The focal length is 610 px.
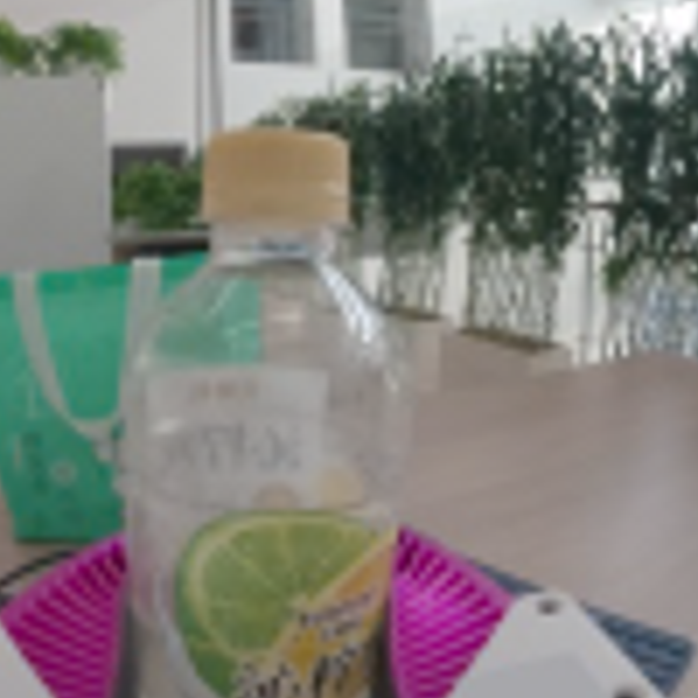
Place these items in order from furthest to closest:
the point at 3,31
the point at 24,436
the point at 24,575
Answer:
the point at 3,31 > the point at 24,436 > the point at 24,575

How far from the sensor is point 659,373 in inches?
37.57

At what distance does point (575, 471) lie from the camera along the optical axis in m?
0.59

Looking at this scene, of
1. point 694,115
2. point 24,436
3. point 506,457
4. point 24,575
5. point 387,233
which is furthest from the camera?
point 387,233

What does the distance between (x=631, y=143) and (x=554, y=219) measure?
1.742ft

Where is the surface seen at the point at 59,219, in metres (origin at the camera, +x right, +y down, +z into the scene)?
(-1.325, -0.584, 2.547)

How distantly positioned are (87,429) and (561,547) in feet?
1.25

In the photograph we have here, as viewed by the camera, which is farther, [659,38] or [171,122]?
[171,122]

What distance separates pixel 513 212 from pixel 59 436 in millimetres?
2771

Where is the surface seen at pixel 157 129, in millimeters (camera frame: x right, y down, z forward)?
(-2560, -2981, 7628)

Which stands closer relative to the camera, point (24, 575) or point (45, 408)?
point (24, 575)

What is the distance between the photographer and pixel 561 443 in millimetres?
668

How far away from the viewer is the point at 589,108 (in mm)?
2471

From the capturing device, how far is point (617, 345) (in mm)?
2586

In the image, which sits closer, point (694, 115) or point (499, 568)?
point (499, 568)

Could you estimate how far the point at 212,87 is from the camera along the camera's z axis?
25.268 feet

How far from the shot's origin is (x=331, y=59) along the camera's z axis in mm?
7646

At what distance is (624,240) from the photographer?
2.44m

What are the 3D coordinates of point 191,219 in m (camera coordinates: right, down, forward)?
(-0.749, -0.620, 2.829)

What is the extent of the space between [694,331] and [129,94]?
7569mm

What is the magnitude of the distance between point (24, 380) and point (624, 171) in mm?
2561

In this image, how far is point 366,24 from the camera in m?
7.70

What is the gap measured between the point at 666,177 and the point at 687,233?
9.65 inches
